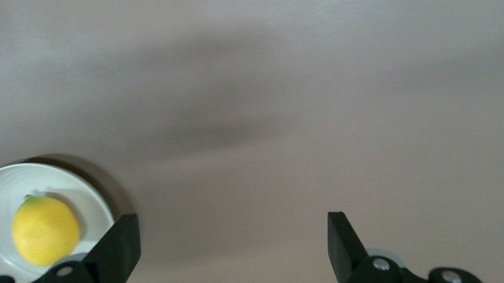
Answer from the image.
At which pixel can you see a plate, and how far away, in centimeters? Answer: 5,186, 41.2 cm
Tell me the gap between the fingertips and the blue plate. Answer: I can't spot any blue plate.
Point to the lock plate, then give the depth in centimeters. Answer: I'd need a view that shows the lock plate, and this one doesn't.
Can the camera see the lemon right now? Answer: yes
